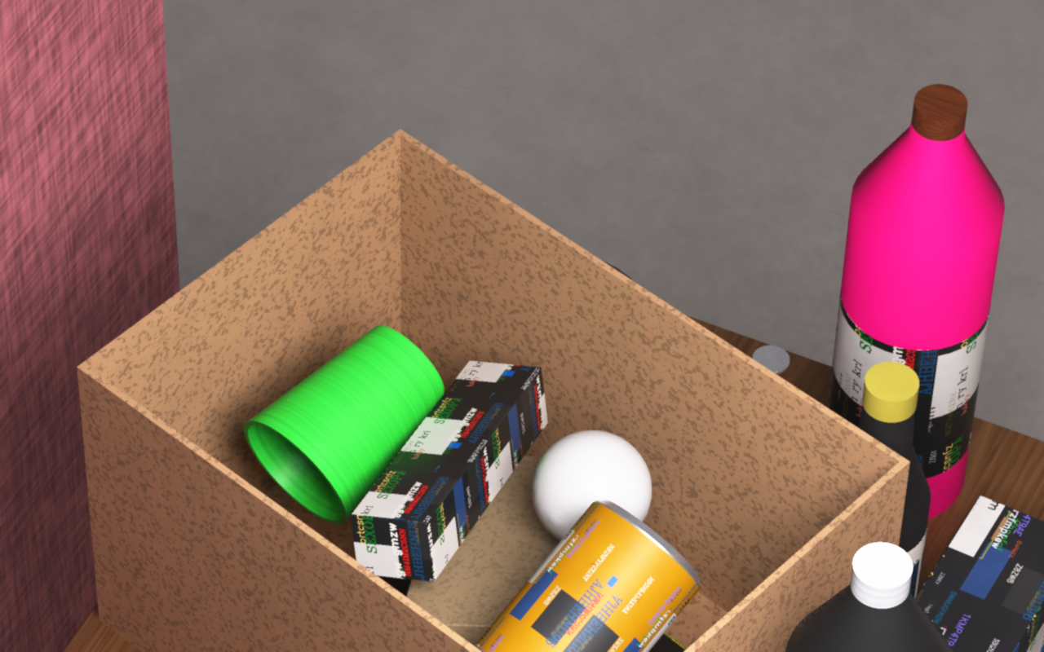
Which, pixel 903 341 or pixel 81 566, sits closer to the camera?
pixel 903 341

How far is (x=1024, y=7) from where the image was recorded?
3779mm

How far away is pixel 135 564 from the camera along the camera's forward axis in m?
2.33

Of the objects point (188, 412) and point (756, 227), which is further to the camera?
point (756, 227)

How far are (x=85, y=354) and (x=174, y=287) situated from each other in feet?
0.42

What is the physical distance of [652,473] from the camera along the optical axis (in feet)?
7.84

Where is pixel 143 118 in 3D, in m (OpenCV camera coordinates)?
(-0.247, -0.136, 2.661)

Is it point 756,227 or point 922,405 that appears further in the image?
point 756,227

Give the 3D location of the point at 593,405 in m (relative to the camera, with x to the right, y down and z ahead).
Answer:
(0.042, 0.047, 2.394)

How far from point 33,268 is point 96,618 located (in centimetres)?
27.5

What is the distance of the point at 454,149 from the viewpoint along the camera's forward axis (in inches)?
143.08

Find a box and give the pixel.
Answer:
(449, 471)

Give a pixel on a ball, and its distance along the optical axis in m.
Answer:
(589,479), 2.230 m

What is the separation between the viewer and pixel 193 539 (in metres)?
2.26

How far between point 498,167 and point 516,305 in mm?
1235

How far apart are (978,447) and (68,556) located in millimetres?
660

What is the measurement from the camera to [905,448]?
2.26 meters

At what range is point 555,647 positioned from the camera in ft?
7.03

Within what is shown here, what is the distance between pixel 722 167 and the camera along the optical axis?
3625 mm
